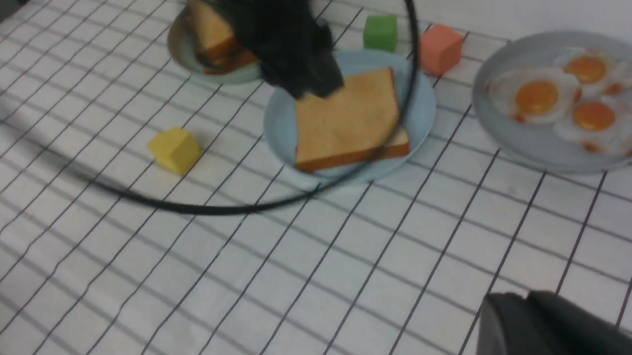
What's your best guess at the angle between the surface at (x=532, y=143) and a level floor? approx. 2 degrees
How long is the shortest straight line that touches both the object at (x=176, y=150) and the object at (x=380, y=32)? approx. 8.9 inches
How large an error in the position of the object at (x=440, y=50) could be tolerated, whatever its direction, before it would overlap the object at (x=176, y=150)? approx. 10.6 inches
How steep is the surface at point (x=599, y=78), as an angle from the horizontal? approx. 6 degrees
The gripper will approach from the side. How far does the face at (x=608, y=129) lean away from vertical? approx. 83 degrees
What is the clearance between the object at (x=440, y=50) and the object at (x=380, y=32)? approx. 1.2 inches
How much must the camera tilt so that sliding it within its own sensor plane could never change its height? approx. 38 degrees
